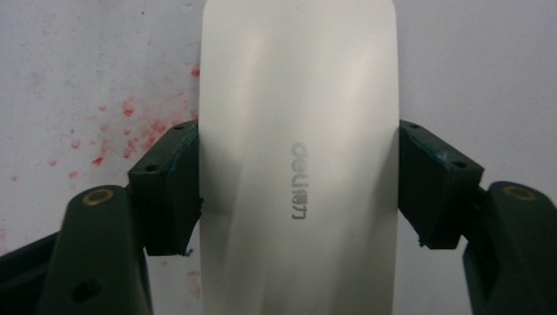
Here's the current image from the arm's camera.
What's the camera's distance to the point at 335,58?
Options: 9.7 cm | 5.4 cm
9.7 cm
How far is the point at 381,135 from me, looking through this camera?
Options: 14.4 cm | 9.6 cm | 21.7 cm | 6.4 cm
9.6 cm
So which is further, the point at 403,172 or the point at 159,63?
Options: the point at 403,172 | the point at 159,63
the point at 159,63
